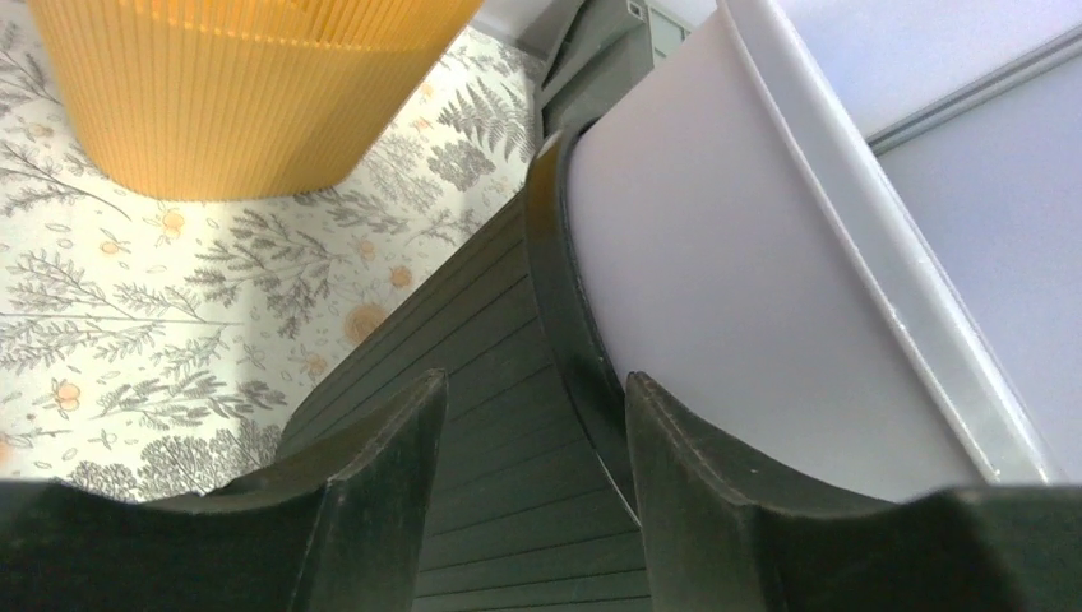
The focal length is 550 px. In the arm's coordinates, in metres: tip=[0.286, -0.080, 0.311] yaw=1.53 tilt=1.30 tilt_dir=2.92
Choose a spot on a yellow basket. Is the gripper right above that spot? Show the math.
Yellow basket: pixel (235, 96)
Where the gripper would land: (305, 468)
Error right in the picture ≈ -0.092 m
Error up in the picture ≈ 0.176 m
Picture right, in the arm's axes = (cos(yaw), sin(yaw)) = (cos(1.53), sin(1.53)) = (0.041, 0.999)
Picture up, in the arm's axes = (-sin(yaw), cos(yaw)) = (-0.999, 0.041)
Move = error right × picture right + error up × picture up = -0.092 × (0.041, 0.999) + 0.176 × (-0.999, 0.041) = (-0.180, -0.085) m
New position = tip + move = (0.286, -0.080) + (-0.180, -0.085) = (0.106, -0.165) m
Distance to move = √((-0.180)² + (-0.085)²) = 0.199 m
Lined up (within 0.02 m)? 0.199 ≥ 0.02, so no
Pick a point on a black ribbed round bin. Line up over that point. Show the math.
Black ribbed round bin: pixel (531, 529)
Where the gripper would land: (305, 468)
Error right in the picture ≈ 0.026 m
Error up in the picture ≈ -0.039 m
Picture right, in the arm's axes = (cos(yaw), sin(yaw)) = (cos(1.53), sin(1.53)) = (0.041, 0.999)
Picture up, in the arm's axes = (-sin(yaw), cos(yaw)) = (-0.999, 0.041)
Move = error right × picture right + error up × picture up = 0.026 × (0.041, 0.999) + (-0.039) × (-0.999, 0.041) = (0.040, 0.024) m
New position = tip + move = (0.286, -0.080) + (0.040, 0.024) = (0.326, -0.056) m
Distance to move = √(0.040² + 0.024²) = 0.047 m
Already lined up (within 0.02 m)? 0.047 ≥ 0.02, so no
